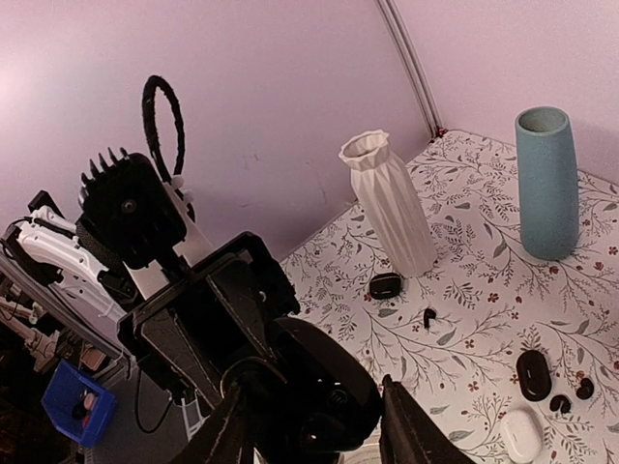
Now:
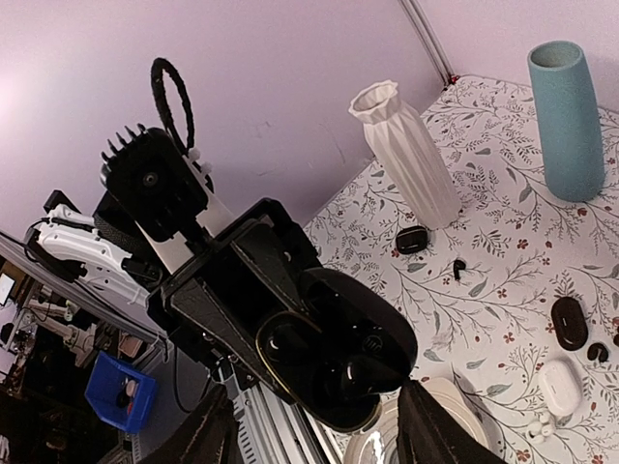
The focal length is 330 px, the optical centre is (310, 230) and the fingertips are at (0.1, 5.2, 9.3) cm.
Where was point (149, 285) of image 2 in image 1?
[123, 302]
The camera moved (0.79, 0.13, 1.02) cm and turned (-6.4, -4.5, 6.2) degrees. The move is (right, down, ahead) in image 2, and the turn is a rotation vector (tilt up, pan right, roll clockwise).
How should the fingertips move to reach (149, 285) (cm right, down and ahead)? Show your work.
In image 1: (123, 302)
Lens distortion: too large to triangulate
Depth by eye ≈ 28.7 cm
Right of the camera ≈ -15.4 cm
Down from the camera ≈ 5.3 cm
From the fingertips = (right, down, depth) − fingertips = (-15.4, 5.3, 28.7) − (0.1, 5.2, 9.3) = (-15.5, 0.1, 19.4) cm
Between the fingers? no
